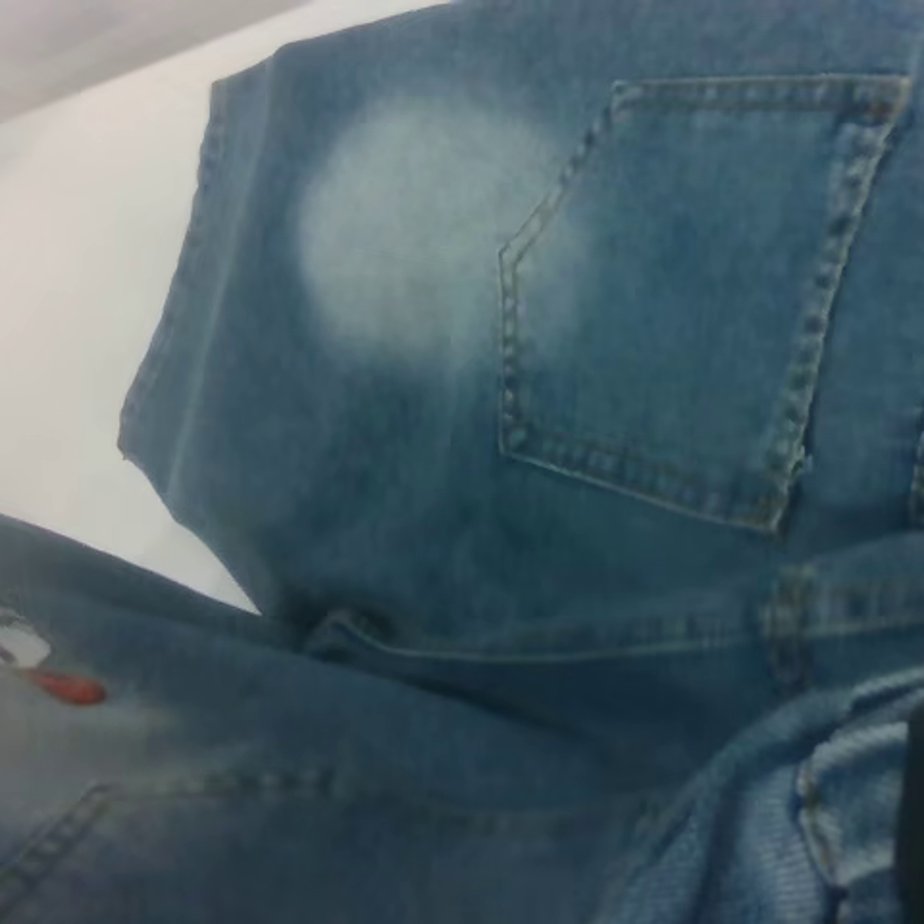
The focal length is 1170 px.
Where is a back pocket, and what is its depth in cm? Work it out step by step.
Location: (670, 280)
Endpoints: (614, 488), (731, 79)
Span in pixels = sqrt((731 - 614)^2 + (488 - 79)^2) = 425 px
True span ≈ 11.9 cm
Depth = focal length * true span / span in pixels = 1170 * 11.9 / 425 = 32.8 cm
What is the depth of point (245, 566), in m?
0.446
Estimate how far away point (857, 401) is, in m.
0.281
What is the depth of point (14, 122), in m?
0.762
